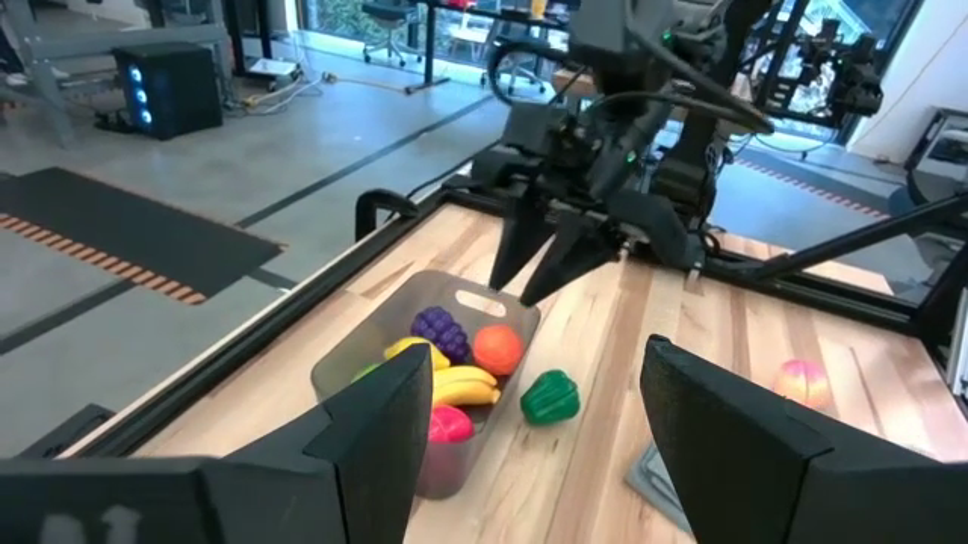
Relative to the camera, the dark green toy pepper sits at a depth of eighteen inches.
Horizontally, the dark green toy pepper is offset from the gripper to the right.
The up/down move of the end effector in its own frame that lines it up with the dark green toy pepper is eight inches down.
